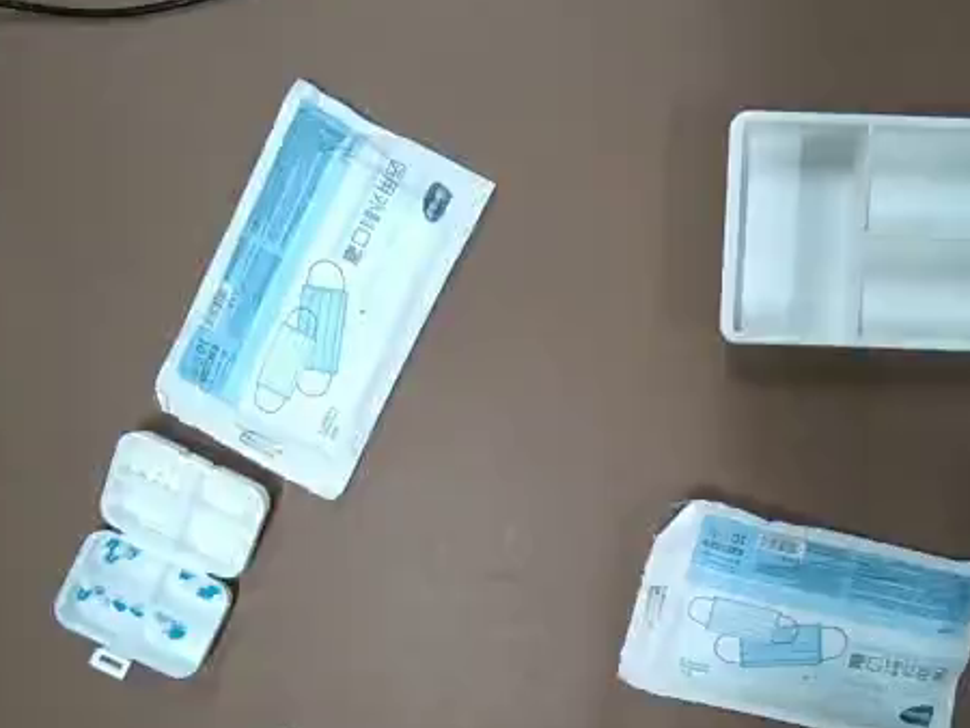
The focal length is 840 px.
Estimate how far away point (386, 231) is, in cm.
56.0
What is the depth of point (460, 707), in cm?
61.5
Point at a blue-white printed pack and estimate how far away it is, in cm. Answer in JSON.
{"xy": [350, 227], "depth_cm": 55.9}
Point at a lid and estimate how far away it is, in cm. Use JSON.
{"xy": [197, 513], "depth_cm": 58.7}
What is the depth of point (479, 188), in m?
0.560
